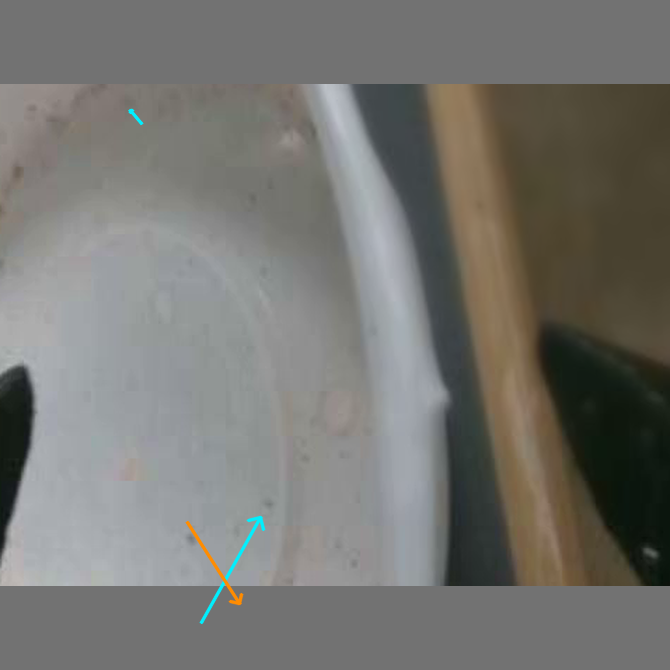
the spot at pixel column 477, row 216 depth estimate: 183 millimetres.
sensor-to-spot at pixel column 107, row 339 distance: 226 millimetres.
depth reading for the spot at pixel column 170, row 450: 216 millimetres.
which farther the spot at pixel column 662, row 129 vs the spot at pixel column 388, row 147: The spot at pixel column 662, row 129.
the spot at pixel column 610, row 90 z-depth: 851 millimetres.
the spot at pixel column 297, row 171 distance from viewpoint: 200 millimetres.
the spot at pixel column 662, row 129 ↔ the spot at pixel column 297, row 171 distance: 761 millimetres.
